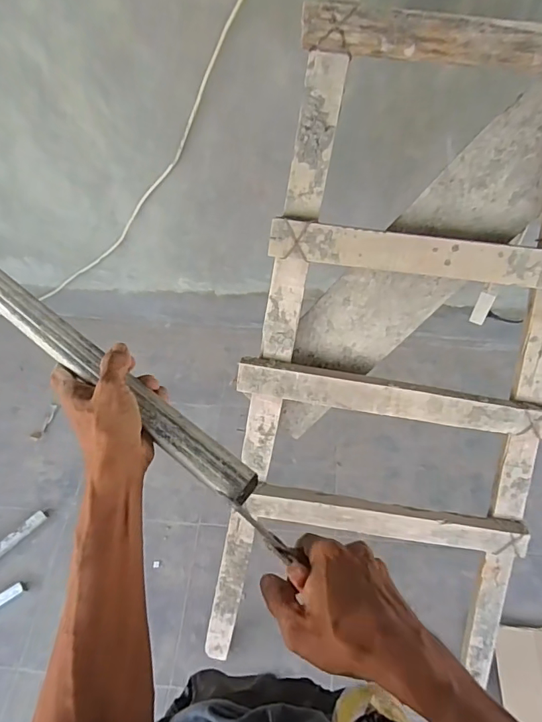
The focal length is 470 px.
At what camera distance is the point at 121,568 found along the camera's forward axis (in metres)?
0.357

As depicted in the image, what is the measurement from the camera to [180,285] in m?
1.692

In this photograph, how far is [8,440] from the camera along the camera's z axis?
5.265 feet

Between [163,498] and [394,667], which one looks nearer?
[394,667]

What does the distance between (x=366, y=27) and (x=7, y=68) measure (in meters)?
0.864

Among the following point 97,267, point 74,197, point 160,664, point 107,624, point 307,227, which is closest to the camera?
point 107,624

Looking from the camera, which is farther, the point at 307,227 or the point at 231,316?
the point at 231,316

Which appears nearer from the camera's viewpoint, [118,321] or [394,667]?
[394,667]

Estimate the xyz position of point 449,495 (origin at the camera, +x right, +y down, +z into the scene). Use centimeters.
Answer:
(53.8, 40.6, 141.5)

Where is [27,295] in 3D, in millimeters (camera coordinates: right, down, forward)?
(-248, -66, 478)

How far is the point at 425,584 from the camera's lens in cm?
129.6

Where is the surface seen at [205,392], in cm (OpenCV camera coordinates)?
(-23.7, 11.3, 169.1)

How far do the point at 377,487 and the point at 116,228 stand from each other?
114.7cm

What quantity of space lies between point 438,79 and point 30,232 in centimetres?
127.2

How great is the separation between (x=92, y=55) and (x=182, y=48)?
0.207 m

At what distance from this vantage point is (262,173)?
123.8 cm

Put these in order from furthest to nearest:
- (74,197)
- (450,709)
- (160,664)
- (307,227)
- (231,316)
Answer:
(231,316), (74,197), (160,664), (307,227), (450,709)

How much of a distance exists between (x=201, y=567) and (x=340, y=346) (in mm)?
810

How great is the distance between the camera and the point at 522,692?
3.688 ft

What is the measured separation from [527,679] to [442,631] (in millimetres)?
211

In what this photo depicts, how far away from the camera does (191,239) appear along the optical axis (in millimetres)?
1485

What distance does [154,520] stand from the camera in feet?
4.600

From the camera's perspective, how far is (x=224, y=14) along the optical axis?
0.945 m
